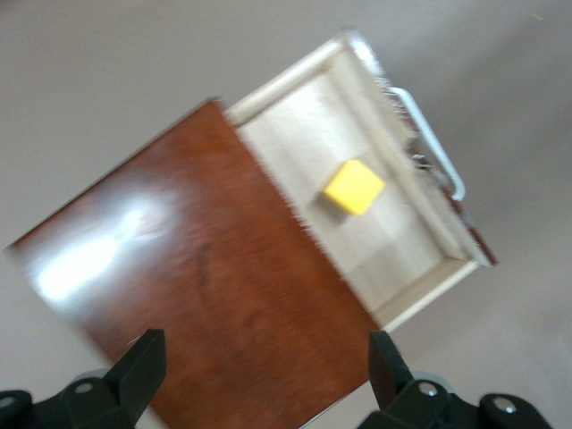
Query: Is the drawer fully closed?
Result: No, it's pulled open.
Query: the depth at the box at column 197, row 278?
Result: 14.1 in
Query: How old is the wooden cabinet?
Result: Can't tell from the photo.
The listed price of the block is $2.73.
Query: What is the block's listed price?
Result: $2.73
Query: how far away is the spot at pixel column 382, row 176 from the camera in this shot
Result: 22.8 in
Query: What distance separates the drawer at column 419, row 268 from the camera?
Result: 23.6 in
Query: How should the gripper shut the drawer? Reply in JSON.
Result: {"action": "push", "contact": "drawer front", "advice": "push gently and straight towards the cabinet"}
